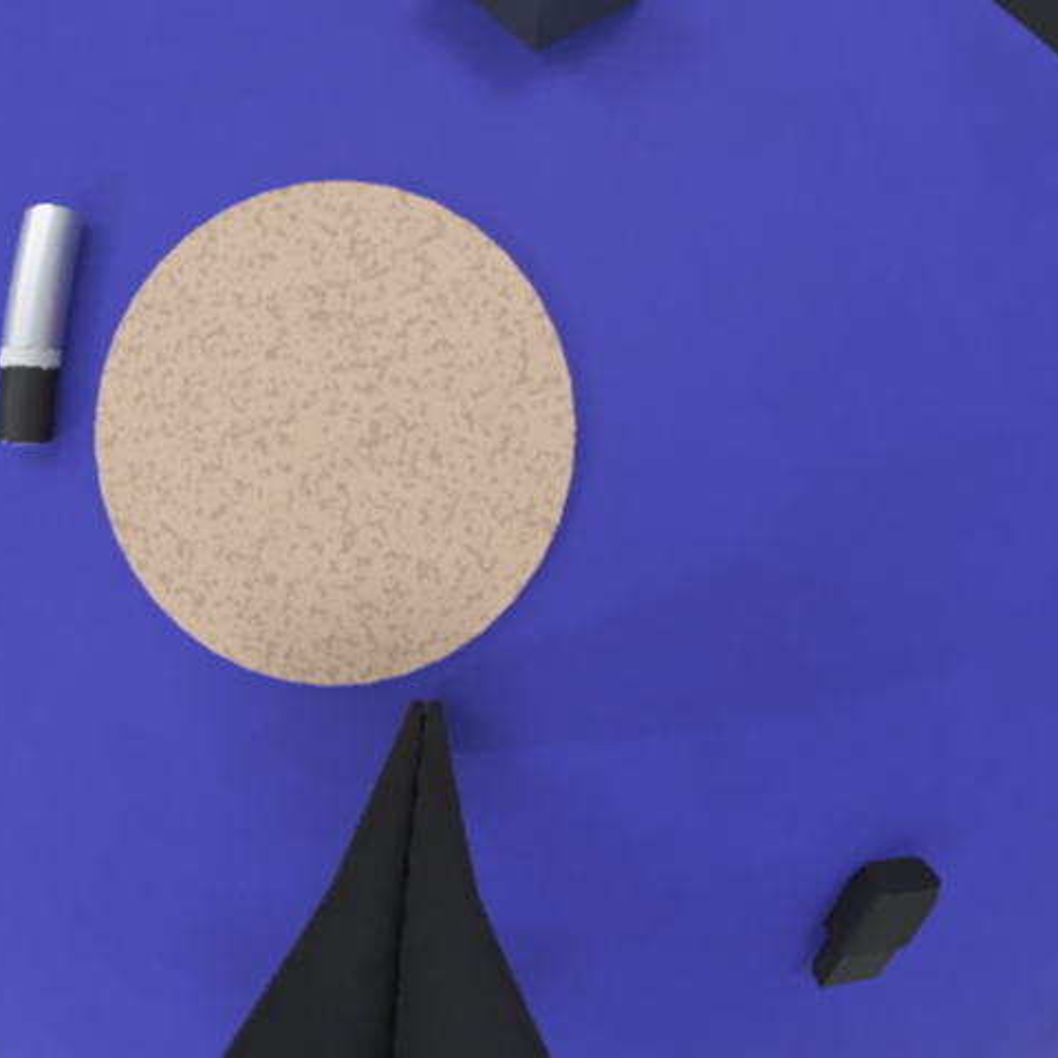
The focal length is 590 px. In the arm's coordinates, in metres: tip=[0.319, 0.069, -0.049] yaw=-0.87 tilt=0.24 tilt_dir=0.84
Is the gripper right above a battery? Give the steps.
Battery: pixel (36, 325)
Where the gripper would land: (430, 720)
Gap right in the picture ≈ -0.081 m
Gap up in the picture ≈ 0.083 m
Picture right, in the arm's axes = (cos(yaw), sin(yaw)) = (cos(-0.87), sin(-0.87)) = (0.645, -0.764)
Picture up, in the arm's axes = (-sin(yaw), cos(yaw)) = (0.764, 0.645)
Move = gap right × picture right + gap up × picture up = -0.081 × (0.645, -0.764) + 0.083 × (0.764, 0.645) = (0.011, 0.115) m
Target = tip + move = (0.319, 0.069) + (0.011, 0.115) = (0.330, 0.184) m
Length of the move = √(0.011² + 0.115²) = 0.116 m
Lined up (within 0.02 m)? 0.116 ≥ 0.02, so no
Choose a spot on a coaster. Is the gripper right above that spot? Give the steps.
Coaster: pixel (336, 433)
Where the gripper would land: (430, 720)
Gap right in the picture ≈ -0.016 m
Gap up in the picture ≈ 0.058 m
Picture right, in the arm's axes = (cos(yaw), sin(yaw)) = (cos(-0.87), sin(-0.87)) = (0.645, -0.764)
Picture up, in the arm's axes = (-sin(yaw), cos(yaw)) = (0.764, 0.645)
Move = gap right × picture right + gap up × picture up = -0.016 × (0.645, -0.764) + 0.058 × (0.764, 0.645) = (0.034, 0.050) m
Target = tip + move = (0.319, 0.069) + (0.034, 0.050) = (0.353, 0.119) m
Length of the move = √(0.034² + 0.050²) = 0.060 m
Lined up (within 0.02 m)? 0.060 ≥ 0.02, so no
